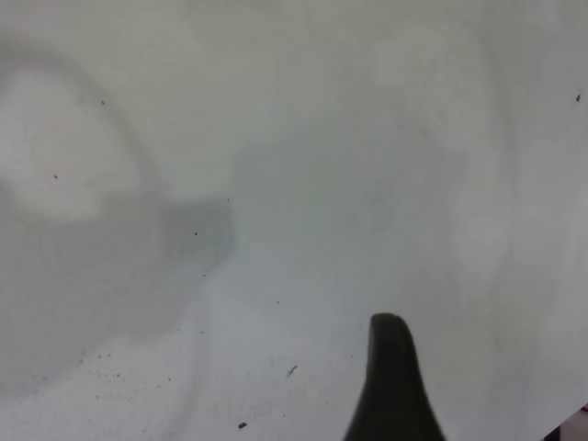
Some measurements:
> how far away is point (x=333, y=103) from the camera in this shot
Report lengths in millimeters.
248 mm.
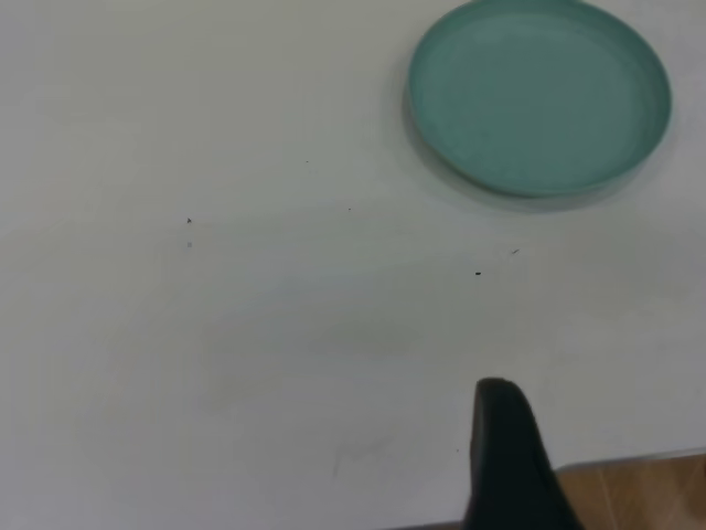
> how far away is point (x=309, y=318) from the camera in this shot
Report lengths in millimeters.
456 mm.
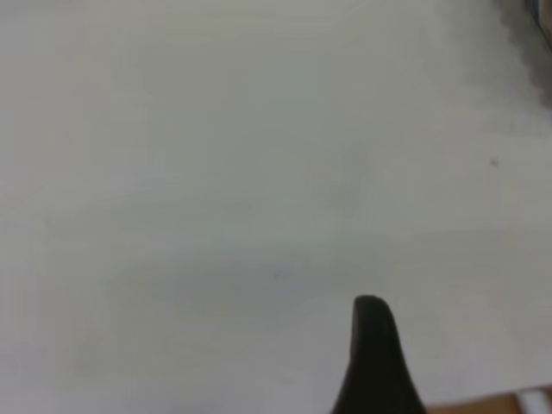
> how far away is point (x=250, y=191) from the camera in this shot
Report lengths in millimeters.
545 mm.
